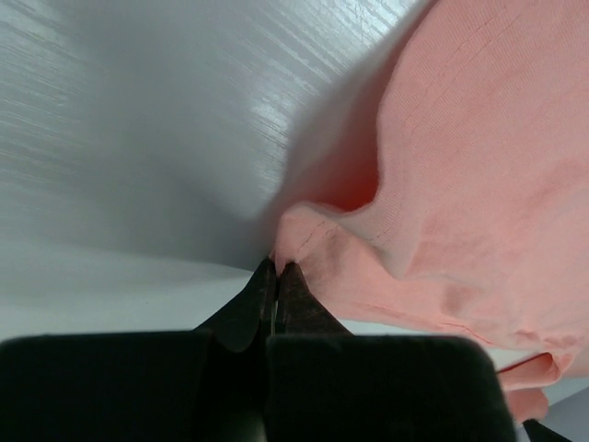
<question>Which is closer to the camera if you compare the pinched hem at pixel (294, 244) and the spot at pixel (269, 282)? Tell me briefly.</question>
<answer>the spot at pixel (269, 282)</answer>
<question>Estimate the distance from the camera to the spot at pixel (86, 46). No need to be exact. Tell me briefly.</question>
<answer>About 0.08 metres from the camera.</answer>
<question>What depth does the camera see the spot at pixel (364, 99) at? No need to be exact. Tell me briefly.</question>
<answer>Close to 0.11 metres.</answer>
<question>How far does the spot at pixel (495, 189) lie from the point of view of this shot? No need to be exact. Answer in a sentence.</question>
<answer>Its depth is about 0.15 metres.</answer>
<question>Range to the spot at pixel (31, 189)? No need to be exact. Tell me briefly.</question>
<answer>Approximately 0.10 metres.</answer>
